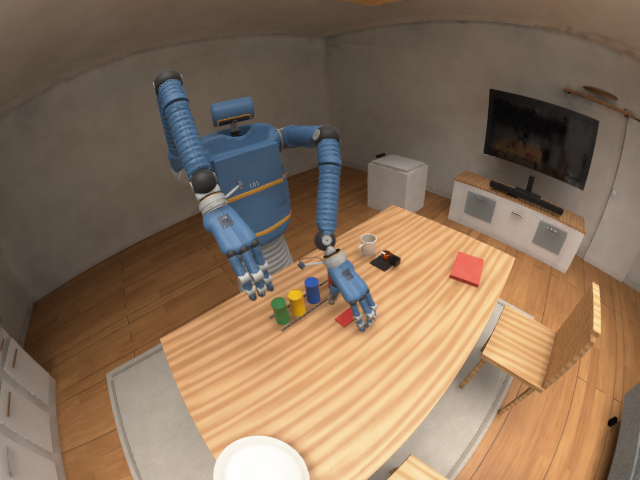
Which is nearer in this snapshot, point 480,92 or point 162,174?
point 480,92

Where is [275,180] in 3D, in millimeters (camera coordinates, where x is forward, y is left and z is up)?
(1263, 232, 310)

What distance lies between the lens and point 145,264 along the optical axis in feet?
8.765

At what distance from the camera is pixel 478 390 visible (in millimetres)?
1211

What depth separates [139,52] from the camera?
2.046 metres

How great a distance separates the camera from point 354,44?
11.105ft

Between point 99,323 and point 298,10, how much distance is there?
13.888 feet

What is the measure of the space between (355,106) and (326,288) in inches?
158.24

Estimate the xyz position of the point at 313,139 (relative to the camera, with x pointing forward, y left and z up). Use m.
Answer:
(0.973, 0.027, 0.414)

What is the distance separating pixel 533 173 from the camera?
7.576 ft

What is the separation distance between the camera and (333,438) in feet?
1.951

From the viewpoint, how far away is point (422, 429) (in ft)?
3.582

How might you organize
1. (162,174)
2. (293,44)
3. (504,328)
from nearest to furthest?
1. (504,328)
2. (162,174)
3. (293,44)

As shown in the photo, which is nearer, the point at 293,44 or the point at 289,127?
the point at 289,127

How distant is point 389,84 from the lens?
11.044 feet

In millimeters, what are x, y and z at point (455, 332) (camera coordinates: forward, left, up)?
(863, -549, -375)

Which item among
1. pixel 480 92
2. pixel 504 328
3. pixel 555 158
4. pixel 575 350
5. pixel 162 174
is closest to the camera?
pixel 575 350

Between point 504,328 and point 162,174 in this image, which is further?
point 162,174

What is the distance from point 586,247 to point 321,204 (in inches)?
144.92

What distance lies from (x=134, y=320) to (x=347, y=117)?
4626 mm

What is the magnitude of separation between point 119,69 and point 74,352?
3445 millimetres

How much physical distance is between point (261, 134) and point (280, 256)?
2.299ft

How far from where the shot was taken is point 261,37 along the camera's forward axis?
306.4 cm
